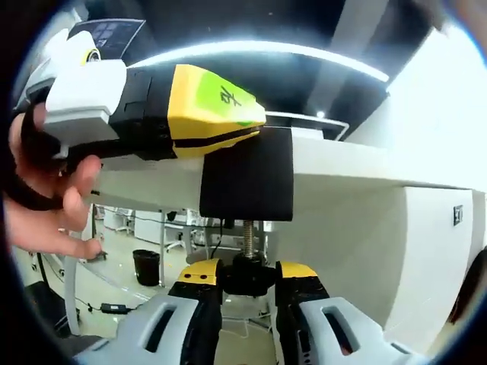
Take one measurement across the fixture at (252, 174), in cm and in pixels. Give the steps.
Actual size: about 4.9 cm
Opposite edges: (202, 174), (293, 174)
Size in the image = 293 - 202 = 91 px
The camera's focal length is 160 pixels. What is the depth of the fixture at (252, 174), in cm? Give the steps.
Depth = focal length * actual size / size in the image = 160 * 4.9 / 91 = 8.6 cm
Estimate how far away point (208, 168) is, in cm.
8.4
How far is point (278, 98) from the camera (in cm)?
284.9
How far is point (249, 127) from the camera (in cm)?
7.2
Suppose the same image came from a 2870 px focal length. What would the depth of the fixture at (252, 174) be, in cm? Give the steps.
Depth = focal length * actual size / size in the image = 2870 * 4.9 / 91 = 154.5 cm
